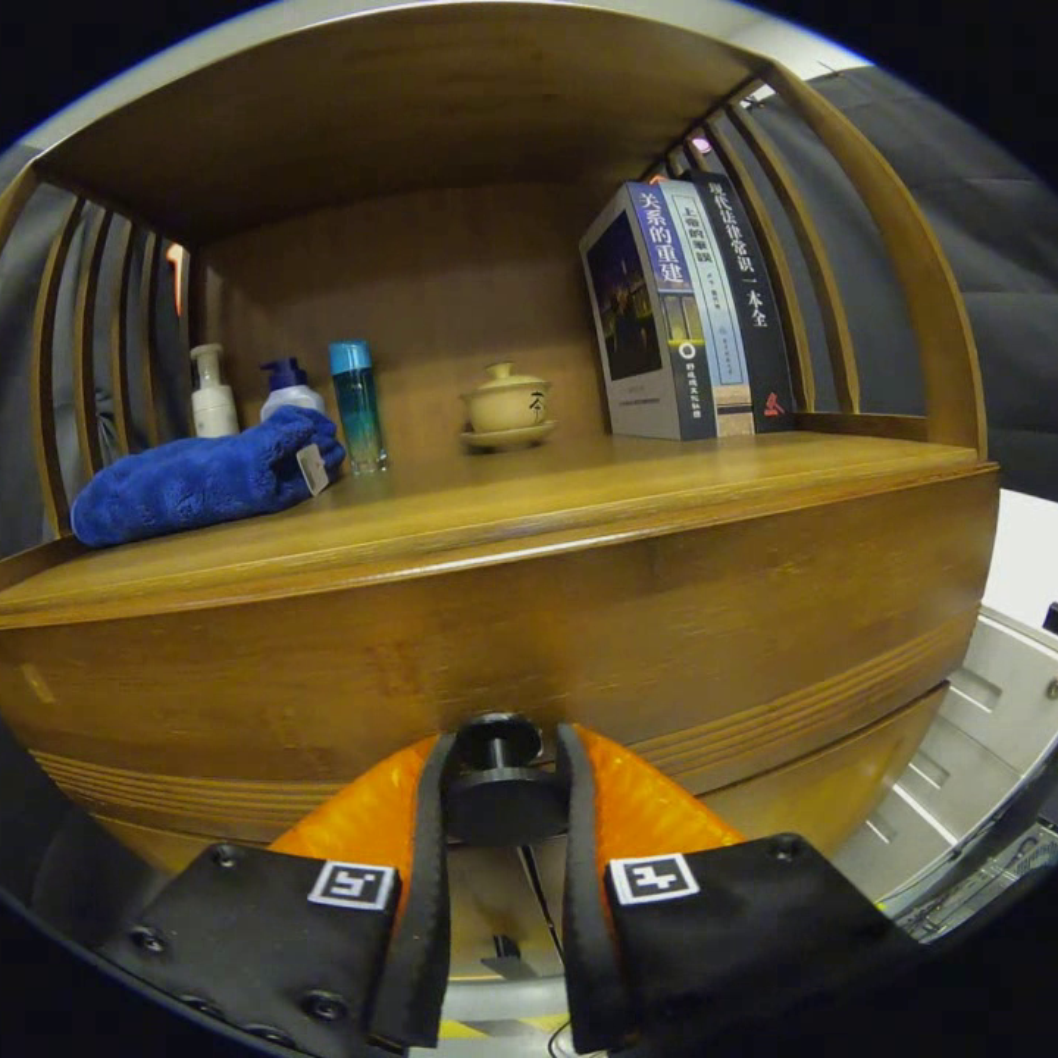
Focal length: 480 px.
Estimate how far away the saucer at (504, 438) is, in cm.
43.5
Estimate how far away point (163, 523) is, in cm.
24.7
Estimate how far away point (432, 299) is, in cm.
45.7
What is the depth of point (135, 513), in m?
0.244
